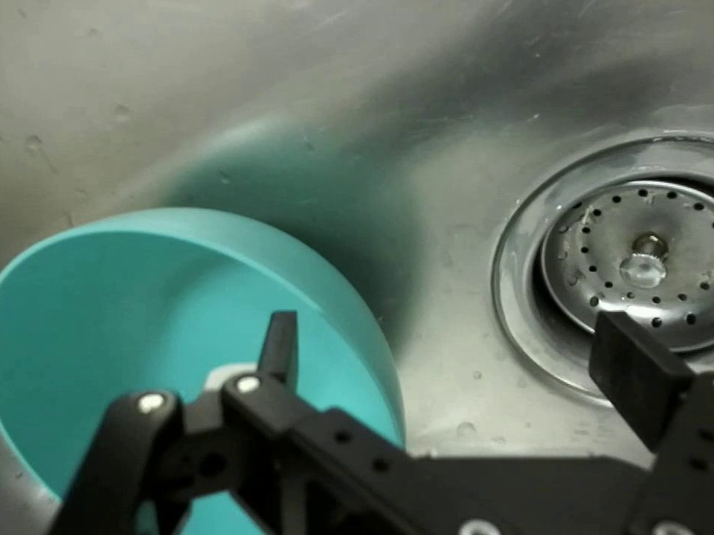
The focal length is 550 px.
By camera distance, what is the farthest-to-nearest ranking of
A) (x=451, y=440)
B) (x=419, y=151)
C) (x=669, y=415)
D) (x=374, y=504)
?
(x=451, y=440), (x=419, y=151), (x=669, y=415), (x=374, y=504)

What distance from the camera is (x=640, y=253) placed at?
224 millimetres

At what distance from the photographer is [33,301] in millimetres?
204

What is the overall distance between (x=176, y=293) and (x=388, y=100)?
132 mm

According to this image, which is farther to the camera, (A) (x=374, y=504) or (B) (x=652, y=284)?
(B) (x=652, y=284)

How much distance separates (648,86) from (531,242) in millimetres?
67

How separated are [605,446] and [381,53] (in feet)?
0.660

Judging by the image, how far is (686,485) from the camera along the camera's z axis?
3.12 inches

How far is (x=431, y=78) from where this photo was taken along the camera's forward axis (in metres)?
0.197

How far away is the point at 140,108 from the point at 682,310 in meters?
0.238

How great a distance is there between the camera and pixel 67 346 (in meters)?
0.234

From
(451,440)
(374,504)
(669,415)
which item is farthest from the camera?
(451,440)

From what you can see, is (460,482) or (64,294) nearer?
(460,482)

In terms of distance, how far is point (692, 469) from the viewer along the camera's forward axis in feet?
0.276

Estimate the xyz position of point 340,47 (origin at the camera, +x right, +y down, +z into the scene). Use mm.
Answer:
(-6, -80, 197)

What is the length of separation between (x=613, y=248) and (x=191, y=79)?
0.183m

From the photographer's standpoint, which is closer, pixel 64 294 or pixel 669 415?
pixel 669 415

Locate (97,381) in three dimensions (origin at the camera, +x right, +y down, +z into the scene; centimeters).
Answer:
(-12.1, 5.3, 25.1)

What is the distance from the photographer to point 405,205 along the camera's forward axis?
22.2cm

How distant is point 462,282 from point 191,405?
0.145 meters

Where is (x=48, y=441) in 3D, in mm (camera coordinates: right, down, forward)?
(-136, 77, 236)

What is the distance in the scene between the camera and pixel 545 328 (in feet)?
0.791

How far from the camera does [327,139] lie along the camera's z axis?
0.215 meters
